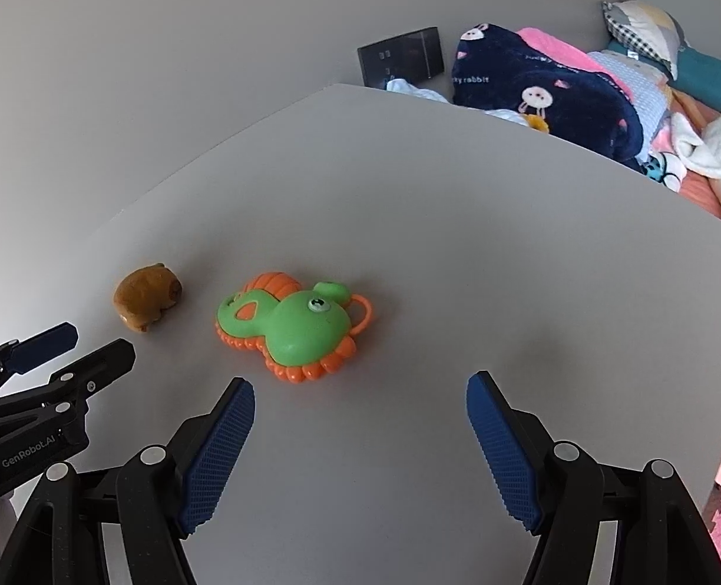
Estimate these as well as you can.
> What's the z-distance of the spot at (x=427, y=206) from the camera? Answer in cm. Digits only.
22.6
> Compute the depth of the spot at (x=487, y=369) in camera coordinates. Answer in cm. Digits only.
15.1
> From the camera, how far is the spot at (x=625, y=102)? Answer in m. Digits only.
0.341
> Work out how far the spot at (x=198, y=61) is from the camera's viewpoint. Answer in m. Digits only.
0.295
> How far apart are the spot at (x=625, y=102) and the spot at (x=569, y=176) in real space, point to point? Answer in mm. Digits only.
295
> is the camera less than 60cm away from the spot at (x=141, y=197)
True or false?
true
